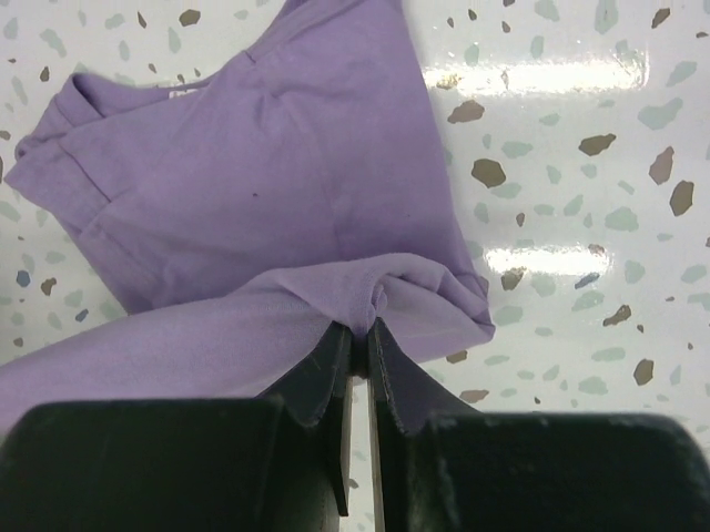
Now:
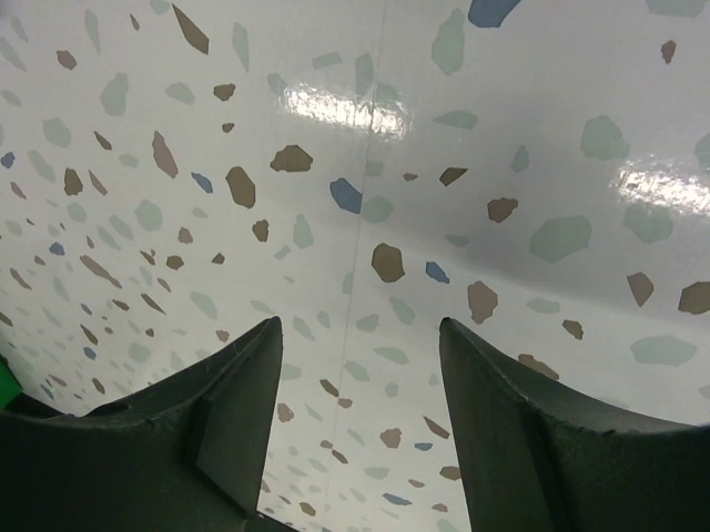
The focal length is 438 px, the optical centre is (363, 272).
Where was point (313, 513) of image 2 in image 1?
out of view
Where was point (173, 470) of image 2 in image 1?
on the gripper
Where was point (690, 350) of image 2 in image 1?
[520, 310]
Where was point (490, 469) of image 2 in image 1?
on the gripper
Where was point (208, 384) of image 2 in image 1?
on the gripper
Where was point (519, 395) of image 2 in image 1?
on the gripper
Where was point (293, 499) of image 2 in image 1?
out of view
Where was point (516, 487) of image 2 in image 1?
on the gripper
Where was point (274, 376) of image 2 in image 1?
on the gripper
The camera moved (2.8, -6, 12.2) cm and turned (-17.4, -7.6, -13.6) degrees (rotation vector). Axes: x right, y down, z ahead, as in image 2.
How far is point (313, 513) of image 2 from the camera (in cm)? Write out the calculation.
In image 1: out of view, so can't triangulate
Depth by eye ≈ 34.6 cm
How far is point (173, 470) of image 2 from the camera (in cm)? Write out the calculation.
In image 1: it moves with the camera, so can't triangulate
Depth by eye ≈ 6.4 cm
